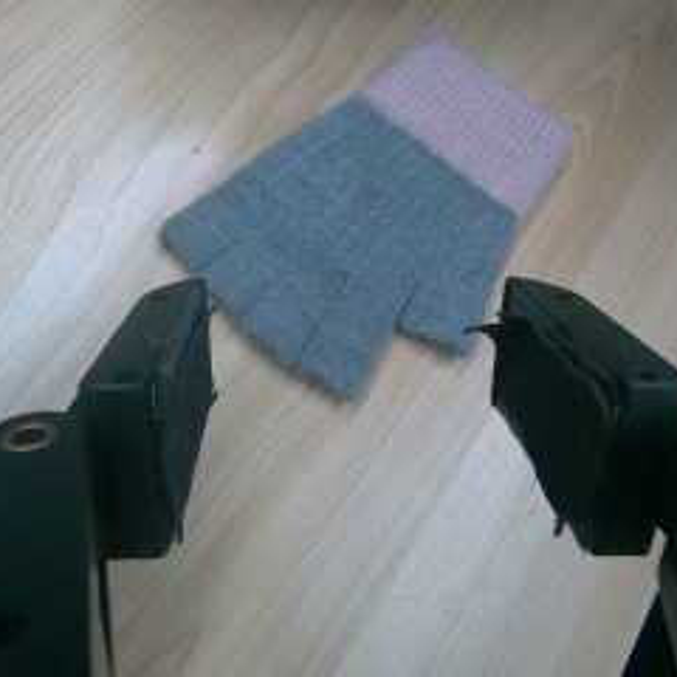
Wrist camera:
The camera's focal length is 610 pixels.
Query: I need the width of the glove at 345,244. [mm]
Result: 104 mm
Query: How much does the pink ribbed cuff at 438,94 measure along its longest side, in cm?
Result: 8.6 cm
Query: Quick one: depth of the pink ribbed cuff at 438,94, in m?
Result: 0.271 m
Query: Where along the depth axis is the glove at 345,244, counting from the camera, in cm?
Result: 23.4 cm
